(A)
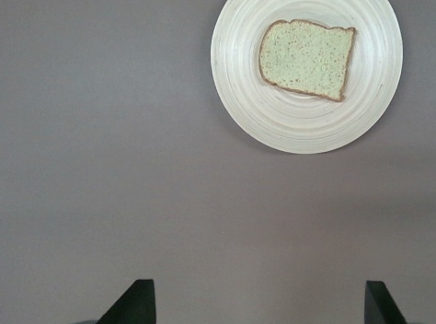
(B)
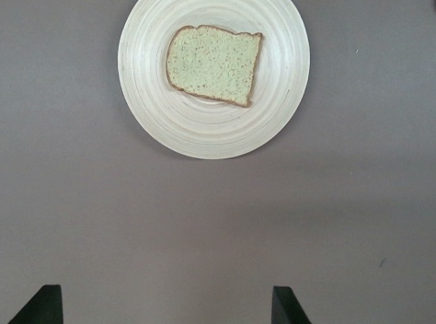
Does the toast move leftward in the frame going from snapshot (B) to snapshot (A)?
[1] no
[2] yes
1
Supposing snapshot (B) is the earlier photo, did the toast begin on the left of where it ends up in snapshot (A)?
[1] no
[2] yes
2
